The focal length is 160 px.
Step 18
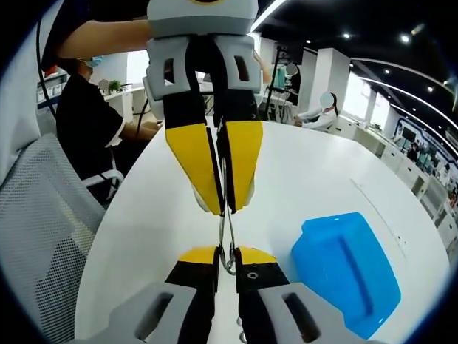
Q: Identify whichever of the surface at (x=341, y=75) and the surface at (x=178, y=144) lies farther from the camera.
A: surface at (x=341, y=75)
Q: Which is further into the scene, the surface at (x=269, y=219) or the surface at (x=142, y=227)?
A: surface at (x=269, y=219)
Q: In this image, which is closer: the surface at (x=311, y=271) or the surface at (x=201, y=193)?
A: surface at (x=201, y=193)
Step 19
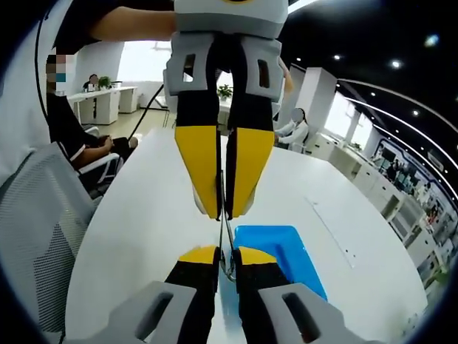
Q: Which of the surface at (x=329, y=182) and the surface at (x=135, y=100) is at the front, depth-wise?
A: surface at (x=329, y=182)
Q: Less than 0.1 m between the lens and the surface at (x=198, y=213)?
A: No
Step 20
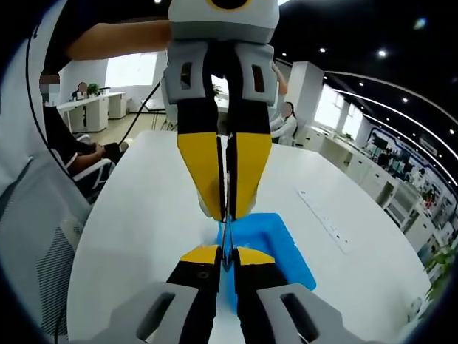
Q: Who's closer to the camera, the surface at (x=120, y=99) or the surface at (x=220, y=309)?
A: surface at (x=220, y=309)
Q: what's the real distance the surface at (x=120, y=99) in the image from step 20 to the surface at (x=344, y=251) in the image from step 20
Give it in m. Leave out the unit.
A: 4.607
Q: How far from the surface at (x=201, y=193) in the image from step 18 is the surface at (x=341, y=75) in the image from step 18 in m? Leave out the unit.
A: 4.872
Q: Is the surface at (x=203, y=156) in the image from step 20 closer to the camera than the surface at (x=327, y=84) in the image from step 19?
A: Yes
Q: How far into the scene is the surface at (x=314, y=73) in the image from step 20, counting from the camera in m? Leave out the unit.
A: 3.284
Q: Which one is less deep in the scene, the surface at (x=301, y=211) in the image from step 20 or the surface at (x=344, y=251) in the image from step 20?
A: surface at (x=344, y=251) in the image from step 20
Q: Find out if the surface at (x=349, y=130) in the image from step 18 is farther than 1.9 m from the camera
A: Yes
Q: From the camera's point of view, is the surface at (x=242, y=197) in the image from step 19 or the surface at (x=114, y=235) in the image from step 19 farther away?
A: surface at (x=114, y=235) in the image from step 19
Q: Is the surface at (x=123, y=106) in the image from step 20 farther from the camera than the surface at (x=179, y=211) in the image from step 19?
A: Yes
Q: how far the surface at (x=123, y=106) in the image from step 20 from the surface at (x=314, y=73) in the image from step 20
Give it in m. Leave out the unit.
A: 5.400
